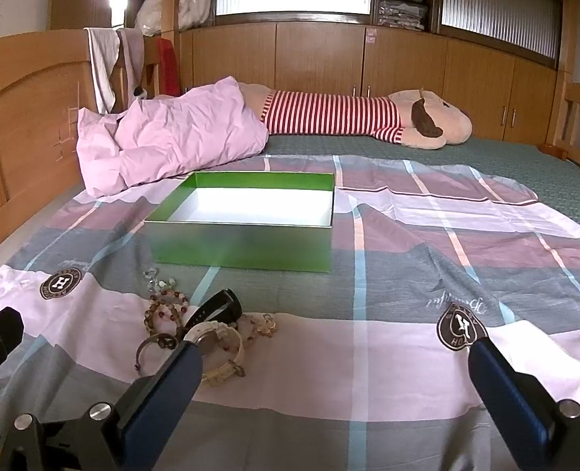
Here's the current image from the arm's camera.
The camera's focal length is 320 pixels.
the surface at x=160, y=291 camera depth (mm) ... 408
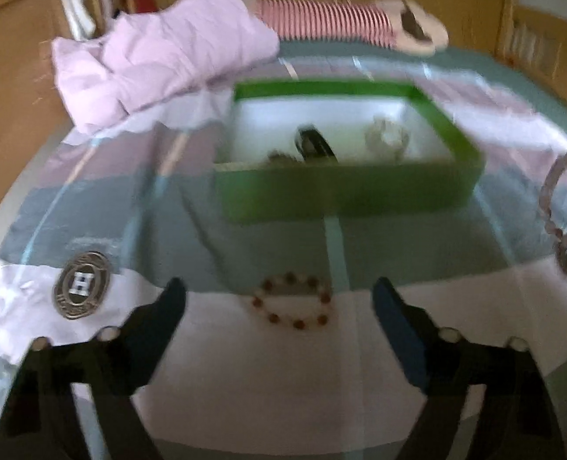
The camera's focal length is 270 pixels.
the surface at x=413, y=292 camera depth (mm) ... 211
